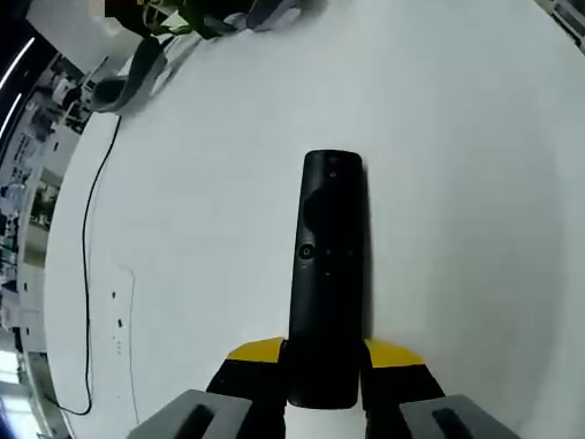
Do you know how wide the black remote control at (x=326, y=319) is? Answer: 35 millimetres.
